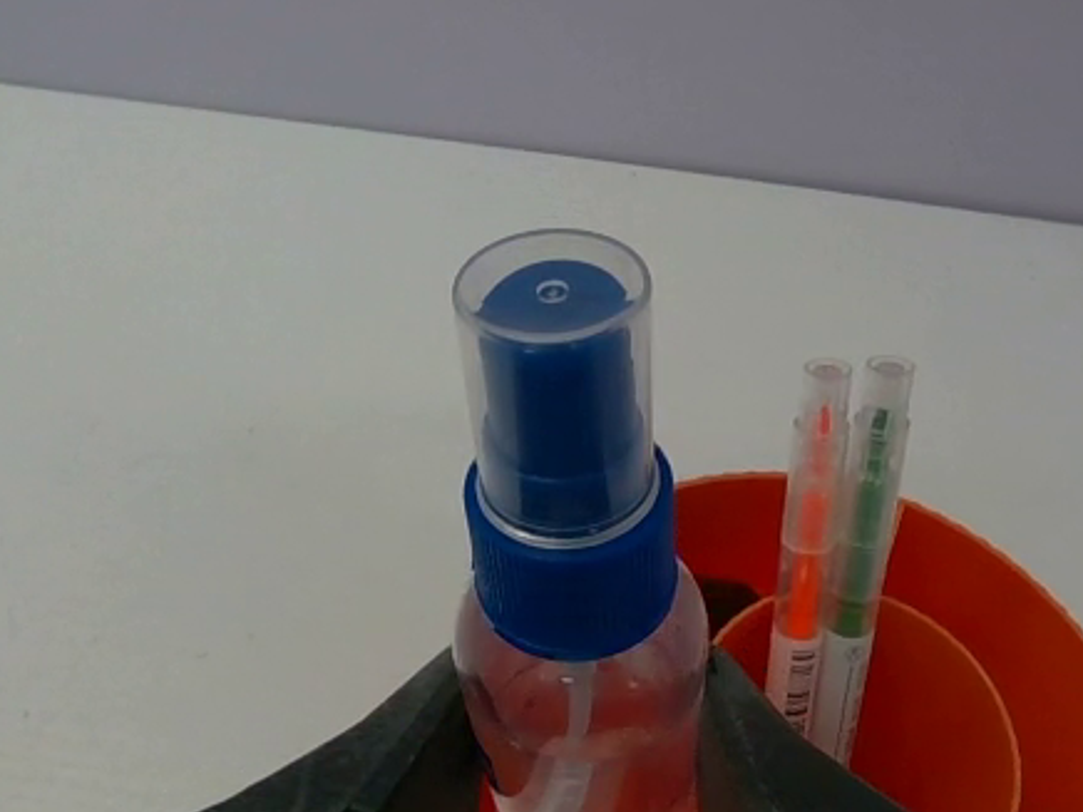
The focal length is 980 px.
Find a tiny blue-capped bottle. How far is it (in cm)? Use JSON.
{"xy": [584, 627], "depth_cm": 10.7}
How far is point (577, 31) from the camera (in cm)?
37.1
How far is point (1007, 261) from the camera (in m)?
0.419
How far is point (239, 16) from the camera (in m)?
0.374
